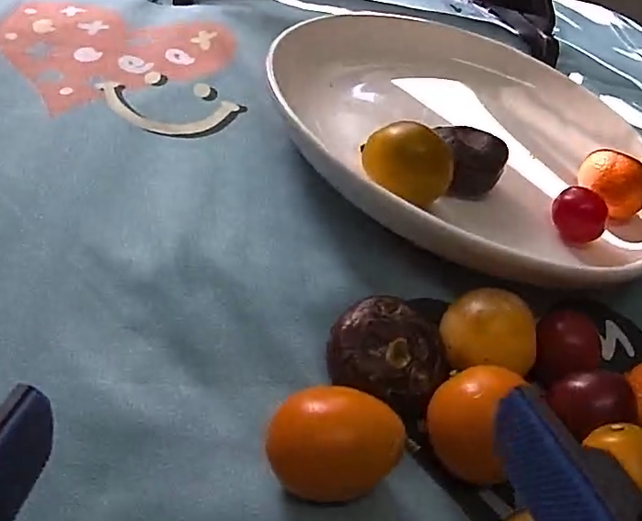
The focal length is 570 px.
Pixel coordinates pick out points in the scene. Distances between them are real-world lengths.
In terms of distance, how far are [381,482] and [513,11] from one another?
1.743 ft

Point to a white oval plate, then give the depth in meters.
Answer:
(336, 77), 0.337 meters

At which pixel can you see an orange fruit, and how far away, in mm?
(333, 441), 147 mm

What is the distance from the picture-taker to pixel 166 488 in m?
0.152

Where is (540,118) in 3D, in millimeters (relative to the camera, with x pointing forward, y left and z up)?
(373, -158, 99)

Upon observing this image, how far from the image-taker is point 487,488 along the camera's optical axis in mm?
176

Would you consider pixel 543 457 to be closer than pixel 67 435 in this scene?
Yes

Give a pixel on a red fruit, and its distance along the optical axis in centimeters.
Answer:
[579, 214], 26.1 centimeters

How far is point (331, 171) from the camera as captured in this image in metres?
0.230

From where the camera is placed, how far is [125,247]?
21.0 cm

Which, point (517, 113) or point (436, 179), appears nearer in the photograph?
point (436, 179)

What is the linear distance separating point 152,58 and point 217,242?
15.7cm

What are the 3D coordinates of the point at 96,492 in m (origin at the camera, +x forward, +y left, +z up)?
(0.145, 0.064, -0.068)

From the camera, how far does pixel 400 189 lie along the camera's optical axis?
0.800 feet

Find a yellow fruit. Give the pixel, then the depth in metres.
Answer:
(406, 162), 0.239 metres

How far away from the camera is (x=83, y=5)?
0.338 meters

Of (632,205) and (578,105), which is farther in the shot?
(578,105)

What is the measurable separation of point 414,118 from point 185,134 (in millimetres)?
138

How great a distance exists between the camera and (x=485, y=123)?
0.346 metres

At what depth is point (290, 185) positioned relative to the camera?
0.866 ft

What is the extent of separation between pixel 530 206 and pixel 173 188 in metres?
0.184

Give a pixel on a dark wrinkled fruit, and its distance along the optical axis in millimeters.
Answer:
(475, 160), 267 millimeters
